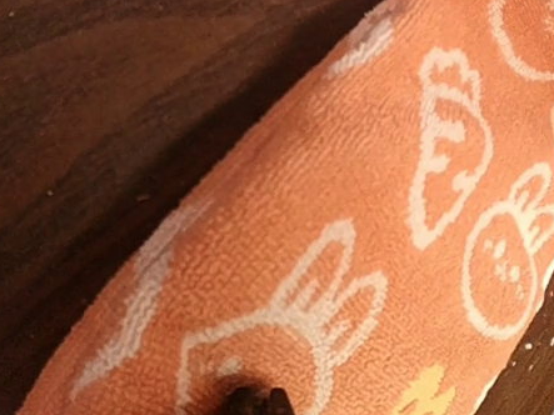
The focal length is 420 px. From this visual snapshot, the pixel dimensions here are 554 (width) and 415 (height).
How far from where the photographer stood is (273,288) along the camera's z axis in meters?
0.081

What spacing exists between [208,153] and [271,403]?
5.8 cm

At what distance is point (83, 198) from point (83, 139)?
12 millimetres

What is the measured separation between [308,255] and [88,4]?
72mm

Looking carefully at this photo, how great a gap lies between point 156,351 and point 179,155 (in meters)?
0.043

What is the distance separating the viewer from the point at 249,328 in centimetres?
7.9

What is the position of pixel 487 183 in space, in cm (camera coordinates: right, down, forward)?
(6.4, -0.7, 11.7)

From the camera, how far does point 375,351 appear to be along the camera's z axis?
3.95 inches

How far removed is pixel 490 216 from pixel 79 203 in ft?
0.377

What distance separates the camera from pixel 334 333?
92 millimetres

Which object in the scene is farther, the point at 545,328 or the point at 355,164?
the point at 545,328

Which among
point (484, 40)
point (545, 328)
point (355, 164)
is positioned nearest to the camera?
point (355, 164)

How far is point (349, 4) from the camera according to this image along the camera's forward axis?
110mm

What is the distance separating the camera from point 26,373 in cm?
7.8

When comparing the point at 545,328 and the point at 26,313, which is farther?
the point at 545,328

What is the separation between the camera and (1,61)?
0.233 feet

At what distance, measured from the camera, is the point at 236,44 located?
3.76 inches

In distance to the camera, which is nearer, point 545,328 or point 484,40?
point 484,40

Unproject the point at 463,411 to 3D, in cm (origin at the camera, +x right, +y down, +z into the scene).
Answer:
(6.5, 7.1, 12.5)

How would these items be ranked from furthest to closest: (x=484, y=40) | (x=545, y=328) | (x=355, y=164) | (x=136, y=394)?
(x=545, y=328) → (x=484, y=40) → (x=355, y=164) → (x=136, y=394)

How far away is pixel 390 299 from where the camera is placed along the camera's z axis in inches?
3.96

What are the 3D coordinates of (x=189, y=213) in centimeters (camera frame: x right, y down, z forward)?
(-1.7, 0.1, 8.0)

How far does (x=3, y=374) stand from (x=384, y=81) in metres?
0.110
